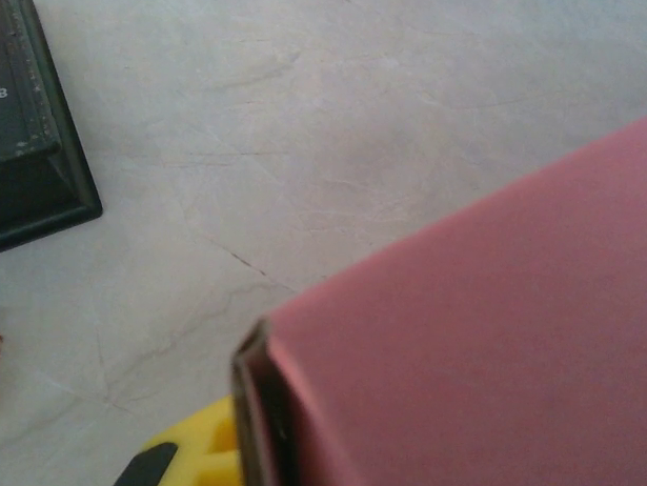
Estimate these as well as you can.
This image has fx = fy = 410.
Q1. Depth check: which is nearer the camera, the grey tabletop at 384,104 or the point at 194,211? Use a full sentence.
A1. Looking at the grey tabletop at 384,104 and the point at 194,211, what sits nearer the lens is the point at 194,211.

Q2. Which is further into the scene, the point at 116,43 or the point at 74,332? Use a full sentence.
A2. Of the pair the point at 116,43 and the point at 74,332, the one farther out is the point at 116,43.

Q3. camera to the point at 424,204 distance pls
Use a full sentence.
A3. From the viewpoint of this photo, the point at 424,204 is 7.5 inches away.

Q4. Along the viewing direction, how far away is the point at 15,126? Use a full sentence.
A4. The camera is separated from the point at 15,126 by 5.7 inches.

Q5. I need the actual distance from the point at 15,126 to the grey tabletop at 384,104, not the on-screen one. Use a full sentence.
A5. The real-world distance between the point at 15,126 and the grey tabletop at 384,104 is approximately 6.6 inches.

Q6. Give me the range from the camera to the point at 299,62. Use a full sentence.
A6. In this image, the depth of the point at 299,62 is roughly 9.3 inches.

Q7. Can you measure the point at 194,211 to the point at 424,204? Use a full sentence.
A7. As the crow flies, the point at 194,211 to the point at 424,204 is 4.1 inches.

